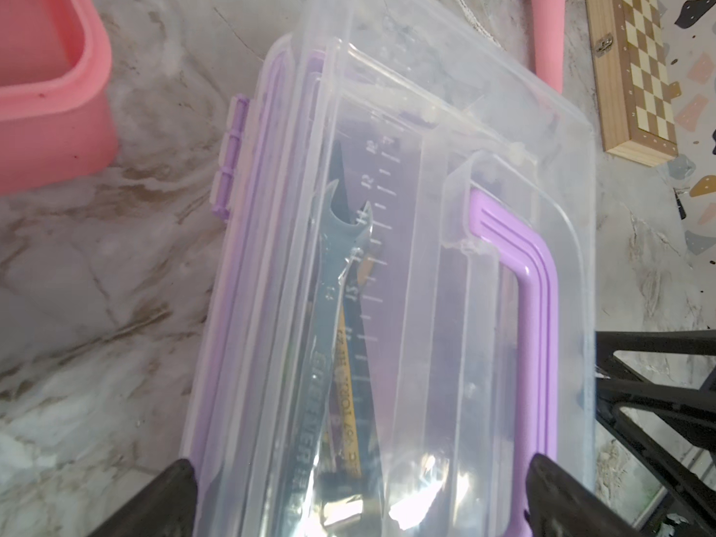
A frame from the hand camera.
Quick check: how far is point column 578, row 16 from point column 595, row 12? Report lengths in m. Just the number. 0.026
Between point column 108, row 452 and point column 645, row 104, what's closest to the camera? point column 108, row 452
Is point column 595, row 12 or is point column 12, row 404 the farther one from the camera? point column 595, row 12
What's the depth of point column 89, row 254 in this frame? Report lengths in m. Just the number. 0.164
the camera and point column 578, row 16 more than 0.6 m apart? (Y/N) N.
does point column 529, row 254 sit further than 0.2 m away from the lens
(Y/N) N.
